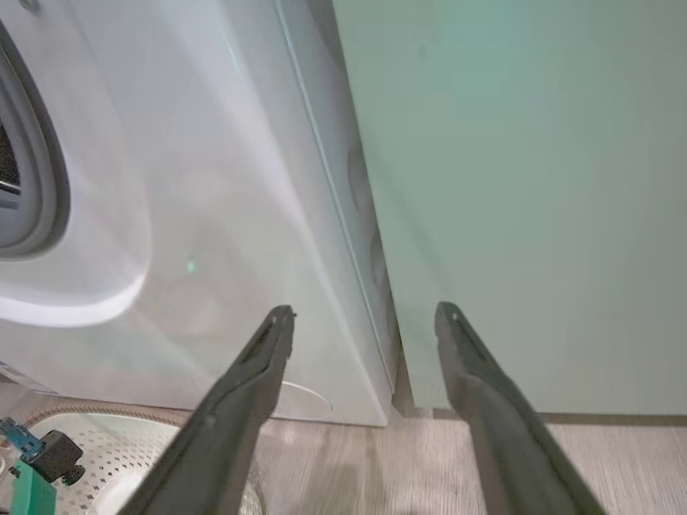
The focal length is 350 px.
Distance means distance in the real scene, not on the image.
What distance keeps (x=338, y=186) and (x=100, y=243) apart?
0.646ft

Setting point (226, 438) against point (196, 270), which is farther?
point (196, 270)

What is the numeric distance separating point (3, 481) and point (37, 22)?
466mm

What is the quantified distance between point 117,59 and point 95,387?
0.48 meters

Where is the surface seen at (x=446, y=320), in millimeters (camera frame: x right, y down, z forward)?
(28, 18, 96)

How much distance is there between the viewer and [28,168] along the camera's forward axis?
8.69 inches

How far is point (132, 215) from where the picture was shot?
0.23 meters

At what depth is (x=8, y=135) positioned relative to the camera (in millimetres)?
204

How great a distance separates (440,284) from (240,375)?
15.8cm

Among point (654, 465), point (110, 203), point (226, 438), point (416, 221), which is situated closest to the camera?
point (226, 438)

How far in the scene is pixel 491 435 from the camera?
0.07 m

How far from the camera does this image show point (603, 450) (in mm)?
354

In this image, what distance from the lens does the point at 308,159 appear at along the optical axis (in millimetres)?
174

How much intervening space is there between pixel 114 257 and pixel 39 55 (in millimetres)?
152

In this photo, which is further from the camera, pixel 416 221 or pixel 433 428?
pixel 433 428

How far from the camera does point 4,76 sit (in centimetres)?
17.7

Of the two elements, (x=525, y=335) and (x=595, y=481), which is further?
(x=595, y=481)

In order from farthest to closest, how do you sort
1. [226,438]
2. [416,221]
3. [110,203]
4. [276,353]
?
[110,203]
[416,221]
[276,353]
[226,438]

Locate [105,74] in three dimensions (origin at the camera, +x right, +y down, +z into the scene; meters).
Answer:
(-0.100, -0.077, 0.147)

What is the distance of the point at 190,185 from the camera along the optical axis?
0.602ft

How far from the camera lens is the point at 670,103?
0.398ft

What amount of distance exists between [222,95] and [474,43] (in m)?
0.10

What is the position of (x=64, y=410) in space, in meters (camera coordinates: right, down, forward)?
(-0.302, 0.166, 0.381)
